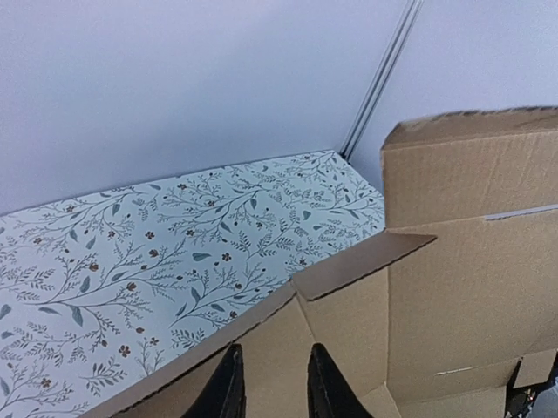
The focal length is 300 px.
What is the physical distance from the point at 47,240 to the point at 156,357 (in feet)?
0.93

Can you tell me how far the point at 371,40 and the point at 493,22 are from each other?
32.2 cm

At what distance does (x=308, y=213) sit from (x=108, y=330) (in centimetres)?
46.0

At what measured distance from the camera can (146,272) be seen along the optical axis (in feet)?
1.44

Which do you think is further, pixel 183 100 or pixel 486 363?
pixel 183 100

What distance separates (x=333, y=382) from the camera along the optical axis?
0.07 meters

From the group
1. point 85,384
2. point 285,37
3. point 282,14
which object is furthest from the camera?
point 285,37

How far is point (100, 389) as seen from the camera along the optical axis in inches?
11.32

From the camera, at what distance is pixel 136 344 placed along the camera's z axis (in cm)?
35.2

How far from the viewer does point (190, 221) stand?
54.2cm

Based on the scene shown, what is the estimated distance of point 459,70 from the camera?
590 mm

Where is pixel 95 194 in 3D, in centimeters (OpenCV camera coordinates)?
(-35.9, -1.9, 51.5)

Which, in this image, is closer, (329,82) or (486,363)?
(486,363)

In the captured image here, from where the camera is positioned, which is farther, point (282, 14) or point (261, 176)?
point (261, 176)

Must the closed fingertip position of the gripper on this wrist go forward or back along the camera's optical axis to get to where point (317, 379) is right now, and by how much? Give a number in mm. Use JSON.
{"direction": "back", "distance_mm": 20}

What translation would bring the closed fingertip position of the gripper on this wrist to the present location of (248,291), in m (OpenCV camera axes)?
(-0.045, 0.090, 0.378)

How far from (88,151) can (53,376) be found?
37.8 centimetres

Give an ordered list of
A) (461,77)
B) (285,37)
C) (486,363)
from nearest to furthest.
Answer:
(486,363) → (285,37) → (461,77)

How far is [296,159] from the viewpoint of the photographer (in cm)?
79.8

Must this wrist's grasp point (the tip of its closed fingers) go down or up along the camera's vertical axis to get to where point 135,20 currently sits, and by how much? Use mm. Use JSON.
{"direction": "up", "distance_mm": 330}

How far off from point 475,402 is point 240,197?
0.57 metres

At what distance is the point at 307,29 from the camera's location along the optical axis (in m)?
0.54

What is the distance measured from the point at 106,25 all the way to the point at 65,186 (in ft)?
1.01

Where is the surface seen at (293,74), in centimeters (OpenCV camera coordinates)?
(3.8, -28.5, 61.0)

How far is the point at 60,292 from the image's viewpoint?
36.0 centimetres

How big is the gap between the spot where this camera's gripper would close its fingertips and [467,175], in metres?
0.11

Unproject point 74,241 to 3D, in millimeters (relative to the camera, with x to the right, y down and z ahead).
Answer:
(-348, 64, 429)
